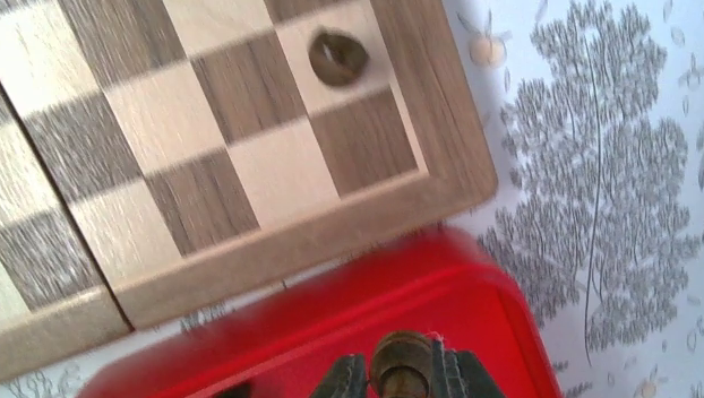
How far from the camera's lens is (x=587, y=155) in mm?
199

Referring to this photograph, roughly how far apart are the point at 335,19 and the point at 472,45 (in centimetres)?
5.9

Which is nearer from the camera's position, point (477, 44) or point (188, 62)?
point (188, 62)

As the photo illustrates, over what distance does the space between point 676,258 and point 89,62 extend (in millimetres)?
247

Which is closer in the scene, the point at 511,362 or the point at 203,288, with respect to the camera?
the point at 203,288

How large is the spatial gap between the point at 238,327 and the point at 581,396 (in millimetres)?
163

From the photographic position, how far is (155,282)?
17.9 cm

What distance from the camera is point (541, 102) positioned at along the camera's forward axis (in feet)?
0.64

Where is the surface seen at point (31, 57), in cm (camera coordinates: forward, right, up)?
(16.4, -10.2, 4.5)

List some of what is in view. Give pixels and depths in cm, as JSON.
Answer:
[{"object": "corner square", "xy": [362, 140], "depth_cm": 17.2}]

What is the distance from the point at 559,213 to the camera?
0.20 meters

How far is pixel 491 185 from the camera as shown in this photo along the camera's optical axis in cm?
17.6

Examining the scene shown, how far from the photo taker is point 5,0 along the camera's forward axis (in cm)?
16.1

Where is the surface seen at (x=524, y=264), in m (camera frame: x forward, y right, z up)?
(0.208, 0.076, -0.029)

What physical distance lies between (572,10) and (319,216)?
0.13 m

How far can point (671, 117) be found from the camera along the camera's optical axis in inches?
7.72

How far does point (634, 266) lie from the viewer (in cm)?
20.9
